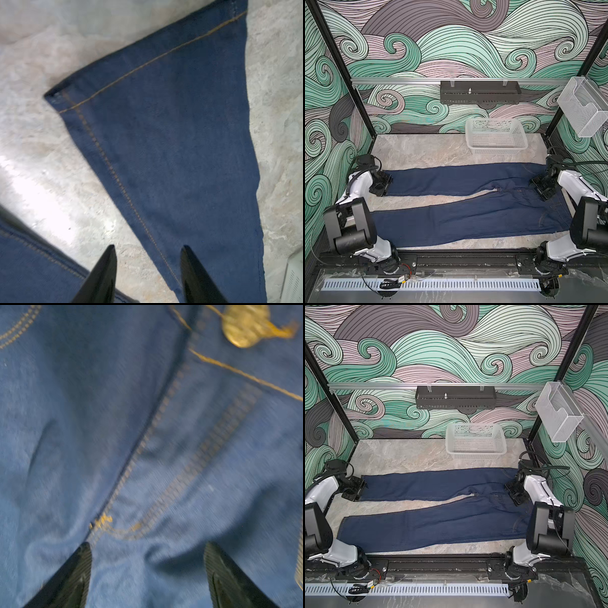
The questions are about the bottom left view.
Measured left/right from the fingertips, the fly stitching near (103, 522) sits 41mm left.
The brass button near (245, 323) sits 129mm from the gripper's fingertips.
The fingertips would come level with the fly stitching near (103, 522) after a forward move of 63mm.
